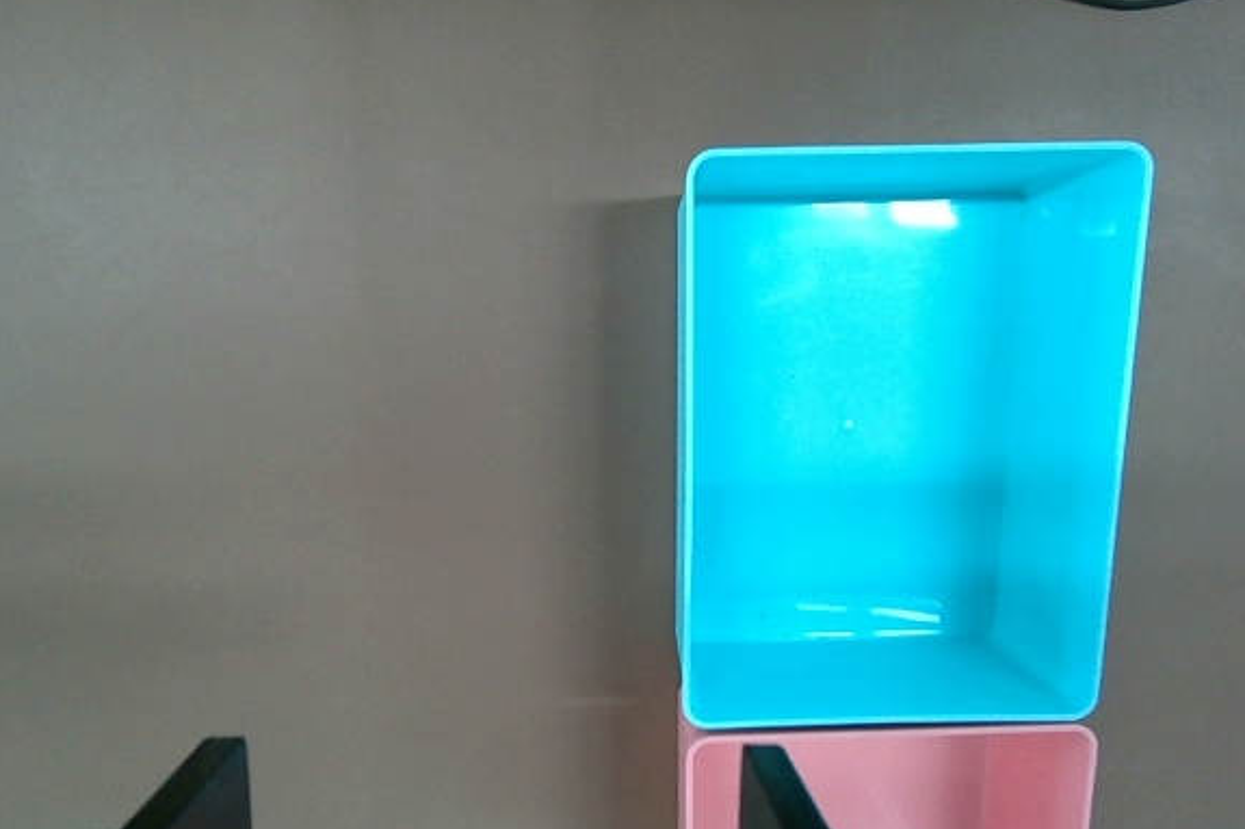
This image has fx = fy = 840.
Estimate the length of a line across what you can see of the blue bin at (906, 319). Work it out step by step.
Actual size ≈ 32.2 cm
Opposite edges: (914, 148), (914, 721)
Size in pixels = 721 - 148 = 573 px
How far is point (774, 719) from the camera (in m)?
0.48
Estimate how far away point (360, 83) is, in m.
0.52
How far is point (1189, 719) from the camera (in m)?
0.58
